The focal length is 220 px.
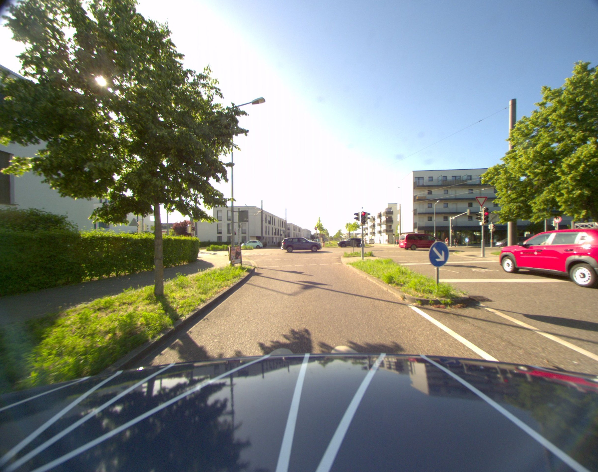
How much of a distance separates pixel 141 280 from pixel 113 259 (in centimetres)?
116

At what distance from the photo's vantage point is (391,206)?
238 ft

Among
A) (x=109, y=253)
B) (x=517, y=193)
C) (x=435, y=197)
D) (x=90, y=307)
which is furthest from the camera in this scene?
(x=435, y=197)

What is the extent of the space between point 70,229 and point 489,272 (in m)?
16.4

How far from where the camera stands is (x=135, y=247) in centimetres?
936

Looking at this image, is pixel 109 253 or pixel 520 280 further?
pixel 109 253

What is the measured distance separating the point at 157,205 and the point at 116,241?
480 centimetres

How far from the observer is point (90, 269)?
764cm

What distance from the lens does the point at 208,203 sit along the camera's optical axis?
6.23 m

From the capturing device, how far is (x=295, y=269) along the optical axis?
11.7 metres

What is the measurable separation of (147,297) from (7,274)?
322 cm

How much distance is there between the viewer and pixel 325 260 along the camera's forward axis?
15.3m

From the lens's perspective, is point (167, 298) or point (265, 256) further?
point (265, 256)

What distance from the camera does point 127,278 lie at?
29.9 ft

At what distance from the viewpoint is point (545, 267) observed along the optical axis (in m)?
6.57

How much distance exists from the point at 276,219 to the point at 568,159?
2415 inches

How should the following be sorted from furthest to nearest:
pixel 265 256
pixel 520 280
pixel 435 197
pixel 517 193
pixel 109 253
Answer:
pixel 435 197 → pixel 265 256 → pixel 517 193 → pixel 109 253 → pixel 520 280

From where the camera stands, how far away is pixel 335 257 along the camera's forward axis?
17.1m

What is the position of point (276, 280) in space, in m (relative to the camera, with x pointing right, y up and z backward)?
(-0.85, -1.79, -8.99)

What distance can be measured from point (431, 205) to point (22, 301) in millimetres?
55780

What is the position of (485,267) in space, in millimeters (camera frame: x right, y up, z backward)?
(8783, -1456, -10102)

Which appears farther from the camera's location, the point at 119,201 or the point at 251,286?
the point at 251,286

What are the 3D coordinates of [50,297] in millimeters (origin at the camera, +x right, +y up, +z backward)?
(-6513, -1633, -6150)
